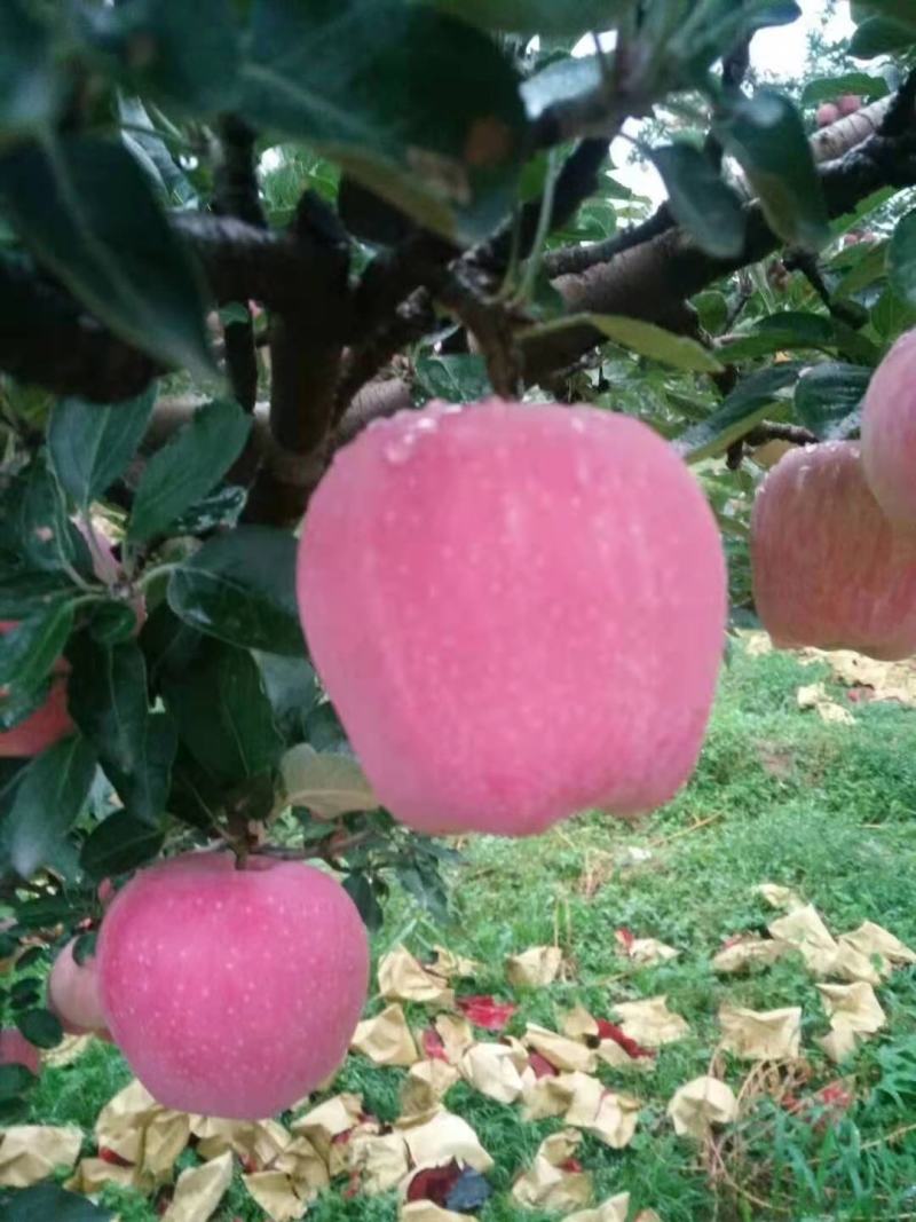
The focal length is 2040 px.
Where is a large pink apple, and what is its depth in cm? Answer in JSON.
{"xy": [513, 613], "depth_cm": 43.2}
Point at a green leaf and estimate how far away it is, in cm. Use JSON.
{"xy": [639, 339], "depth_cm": 45.2}
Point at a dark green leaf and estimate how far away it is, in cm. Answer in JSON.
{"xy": [124, 724], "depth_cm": 57.1}
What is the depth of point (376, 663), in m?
0.440
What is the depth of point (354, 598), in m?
0.439
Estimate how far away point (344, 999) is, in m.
0.667
